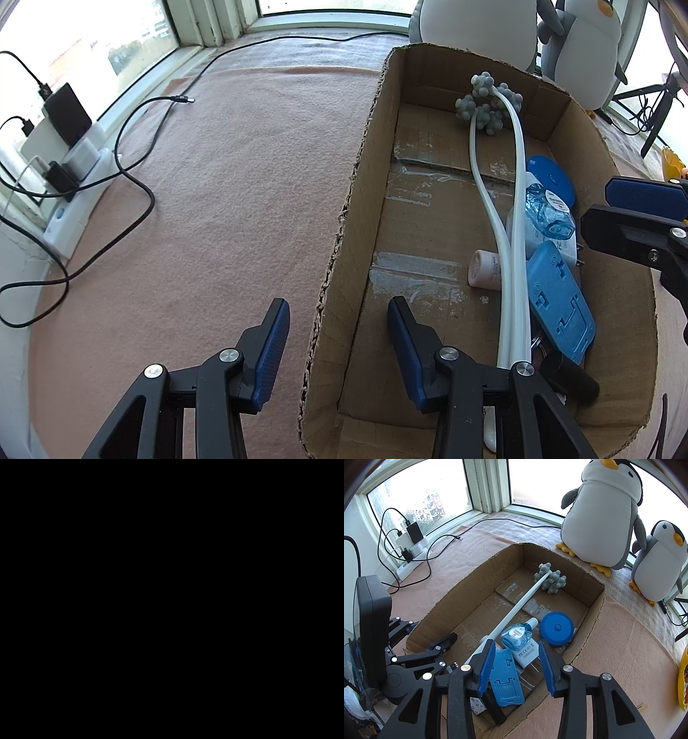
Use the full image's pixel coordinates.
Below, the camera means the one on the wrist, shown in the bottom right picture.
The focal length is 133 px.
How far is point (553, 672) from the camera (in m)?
0.074
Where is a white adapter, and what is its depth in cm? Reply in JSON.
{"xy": [526, 654], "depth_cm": 15.8}
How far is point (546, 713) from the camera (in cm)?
14.0
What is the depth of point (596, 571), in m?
0.259
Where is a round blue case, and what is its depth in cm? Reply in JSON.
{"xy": [557, 628], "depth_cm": 17.8}
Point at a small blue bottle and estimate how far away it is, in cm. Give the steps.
Pixel: (517, 637)
Endpoints: (503, 643), (533, 628)
Size in the image = √((533 - 503)² + (643 - 628)²) = 34 px
Physical size ≈ 4.2 cm
Depth = focal length × physical size / size in the image = 133 × 4.2 / 34 = 16.4 cm
